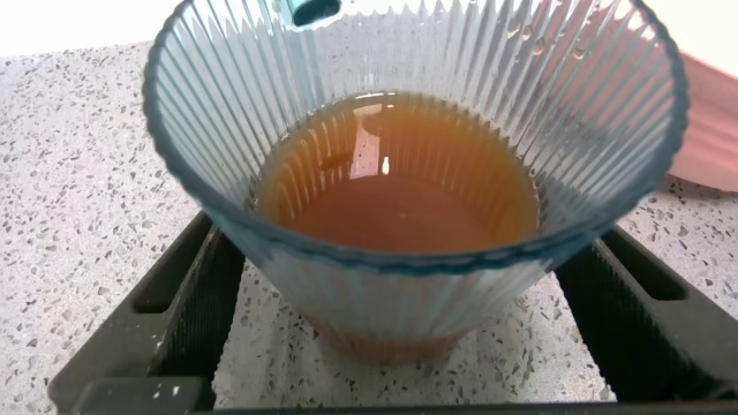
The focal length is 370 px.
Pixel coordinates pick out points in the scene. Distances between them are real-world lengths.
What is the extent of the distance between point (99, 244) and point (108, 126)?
77 mm

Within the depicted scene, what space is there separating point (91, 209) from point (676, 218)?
267 millimetres

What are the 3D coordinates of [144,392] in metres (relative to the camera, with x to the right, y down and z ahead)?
(-0.035, 0.030, 0.059)

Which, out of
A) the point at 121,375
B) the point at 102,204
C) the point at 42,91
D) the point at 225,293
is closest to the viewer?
the point at 121,375

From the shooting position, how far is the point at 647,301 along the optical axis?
7.4cm

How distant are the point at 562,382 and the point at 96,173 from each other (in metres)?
0.226

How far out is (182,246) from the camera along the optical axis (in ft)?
0.292

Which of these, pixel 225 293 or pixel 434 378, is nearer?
pixel 225 293

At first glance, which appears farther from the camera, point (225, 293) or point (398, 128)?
point (398, 128)

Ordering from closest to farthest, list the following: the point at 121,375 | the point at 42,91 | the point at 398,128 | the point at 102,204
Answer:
the point at 121,375 → the point at 398,128 → the point at 102,204 → the point at 42,91

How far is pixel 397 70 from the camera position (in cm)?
12.5

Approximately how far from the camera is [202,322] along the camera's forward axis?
8.2 centimetres

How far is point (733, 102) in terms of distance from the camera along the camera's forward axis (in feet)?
0.364

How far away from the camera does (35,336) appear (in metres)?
0.143

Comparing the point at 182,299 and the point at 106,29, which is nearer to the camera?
the point at 182,299

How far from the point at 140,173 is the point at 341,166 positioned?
0.121 meters

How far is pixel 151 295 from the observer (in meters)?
0.078

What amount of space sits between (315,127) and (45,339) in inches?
5.25

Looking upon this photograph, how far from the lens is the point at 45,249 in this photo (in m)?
0.164

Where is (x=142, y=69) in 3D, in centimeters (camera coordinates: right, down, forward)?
(-13.5, -8.4, 22.8)

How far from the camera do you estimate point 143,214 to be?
0.172m

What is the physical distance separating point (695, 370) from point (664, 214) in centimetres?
13.1

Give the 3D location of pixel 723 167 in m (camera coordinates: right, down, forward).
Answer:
(0.130, -0.014, 0.132)
